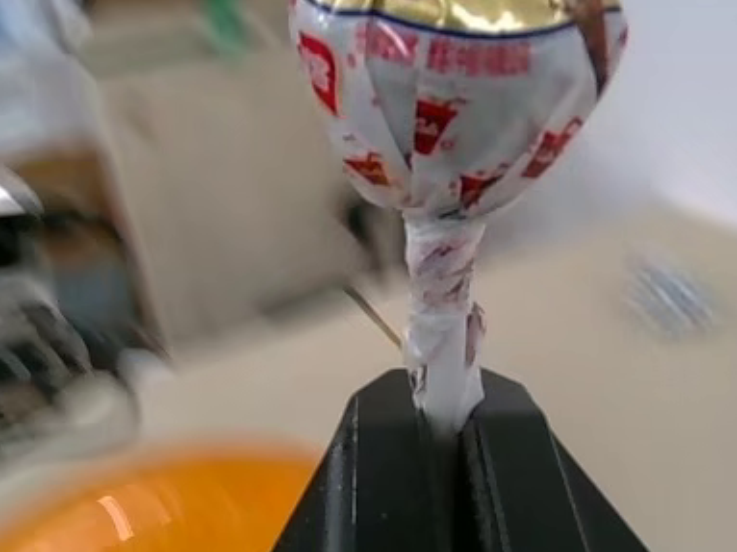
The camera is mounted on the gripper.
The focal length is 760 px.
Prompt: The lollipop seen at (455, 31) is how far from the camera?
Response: 2.7 in

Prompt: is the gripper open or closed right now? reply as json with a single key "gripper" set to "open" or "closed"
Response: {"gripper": "closed"}

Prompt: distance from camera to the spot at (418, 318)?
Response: 3.2 in

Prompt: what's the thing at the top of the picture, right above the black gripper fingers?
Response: it's a wrapped lollipop.

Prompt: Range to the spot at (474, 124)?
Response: 2.8 in

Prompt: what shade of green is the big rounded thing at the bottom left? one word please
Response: orange

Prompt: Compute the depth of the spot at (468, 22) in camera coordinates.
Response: 2.7 in

